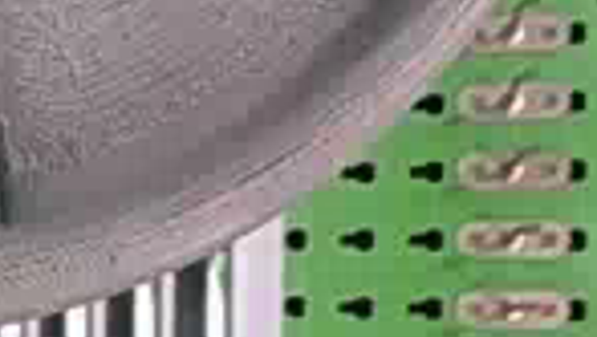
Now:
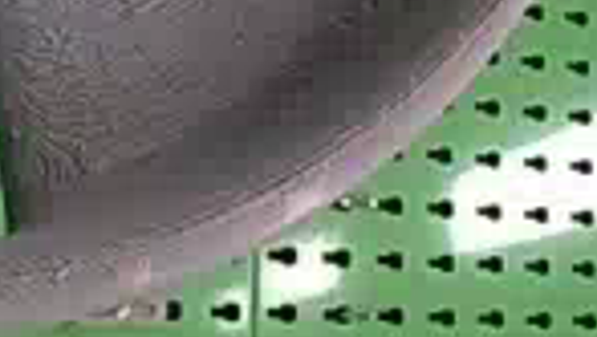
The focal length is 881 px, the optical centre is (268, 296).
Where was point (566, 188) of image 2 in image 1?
out of view
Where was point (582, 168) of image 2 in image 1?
out of view
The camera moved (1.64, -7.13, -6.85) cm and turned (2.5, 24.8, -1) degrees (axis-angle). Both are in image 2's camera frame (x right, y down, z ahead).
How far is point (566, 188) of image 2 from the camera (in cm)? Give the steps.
Same point in image 1: out of view, so can't triangulate
Depth by eye ≈ 82.9 cm
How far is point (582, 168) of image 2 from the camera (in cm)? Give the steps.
Same point in image 1: out of view, so can't triangulate
Depth by eye ≈ 84.5 cm
